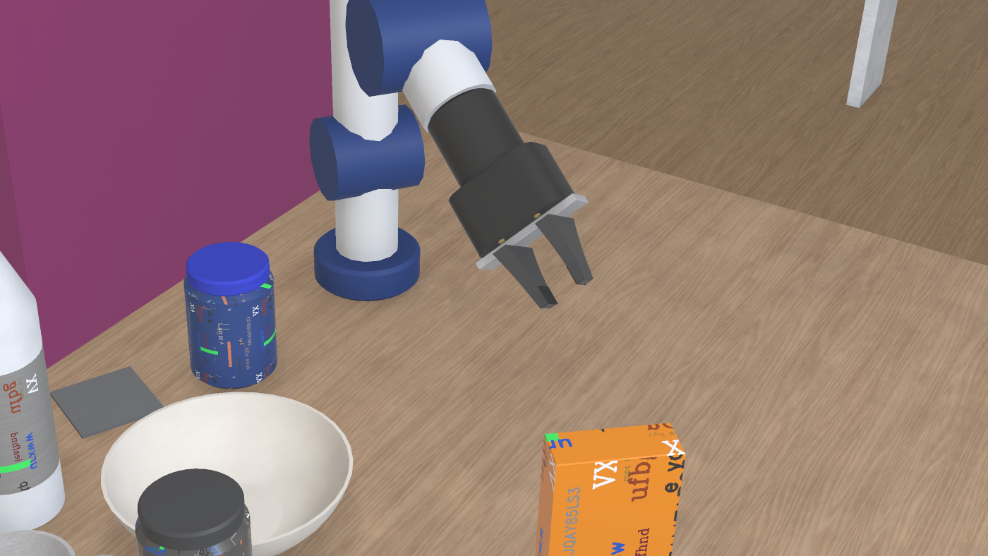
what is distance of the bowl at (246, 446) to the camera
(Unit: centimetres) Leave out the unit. 120
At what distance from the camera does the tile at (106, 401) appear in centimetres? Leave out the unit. 127
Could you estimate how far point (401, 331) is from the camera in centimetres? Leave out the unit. 139
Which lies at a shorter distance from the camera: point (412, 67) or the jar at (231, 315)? point (412, 67)
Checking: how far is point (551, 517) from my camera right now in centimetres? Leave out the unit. 100
